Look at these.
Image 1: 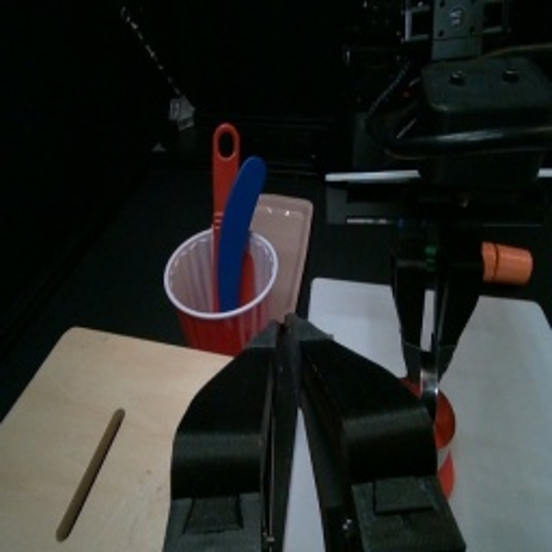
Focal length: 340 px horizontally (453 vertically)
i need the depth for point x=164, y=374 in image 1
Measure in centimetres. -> 22.4
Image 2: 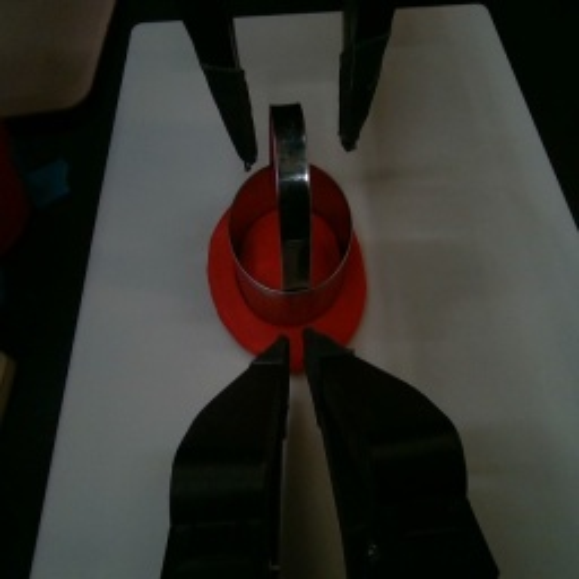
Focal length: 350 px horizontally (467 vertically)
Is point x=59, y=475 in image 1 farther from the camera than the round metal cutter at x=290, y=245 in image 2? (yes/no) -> yes
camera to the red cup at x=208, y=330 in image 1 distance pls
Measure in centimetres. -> 26.4
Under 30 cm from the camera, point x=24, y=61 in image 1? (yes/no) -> no
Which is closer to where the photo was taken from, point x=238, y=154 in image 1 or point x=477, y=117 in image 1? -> point x=477, y=117 in image 1
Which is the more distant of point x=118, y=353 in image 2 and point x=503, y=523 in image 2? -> point x=118, y=353 in image 2
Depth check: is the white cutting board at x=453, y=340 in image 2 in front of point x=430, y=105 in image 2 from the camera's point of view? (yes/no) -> yes
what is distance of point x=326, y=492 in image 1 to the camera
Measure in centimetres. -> 10.1
